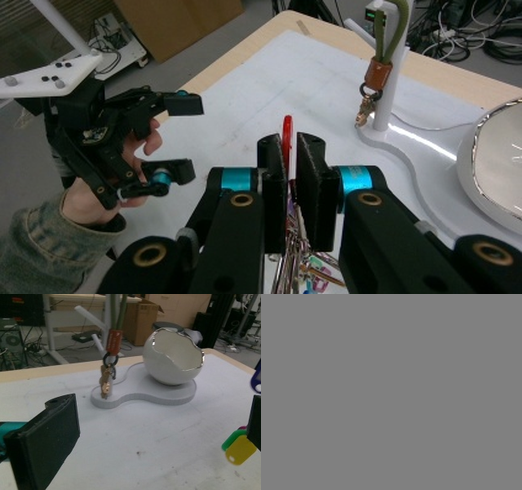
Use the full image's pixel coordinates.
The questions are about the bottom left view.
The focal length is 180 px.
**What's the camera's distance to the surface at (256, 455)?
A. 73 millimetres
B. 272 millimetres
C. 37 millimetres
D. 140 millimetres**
B

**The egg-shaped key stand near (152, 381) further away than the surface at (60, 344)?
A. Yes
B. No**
B

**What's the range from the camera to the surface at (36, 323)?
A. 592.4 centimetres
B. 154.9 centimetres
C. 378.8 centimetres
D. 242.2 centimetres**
D

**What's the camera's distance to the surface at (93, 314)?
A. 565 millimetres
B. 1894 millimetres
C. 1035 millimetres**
B

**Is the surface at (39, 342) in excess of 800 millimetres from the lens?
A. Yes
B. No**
A

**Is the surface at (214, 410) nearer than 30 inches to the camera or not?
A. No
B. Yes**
B

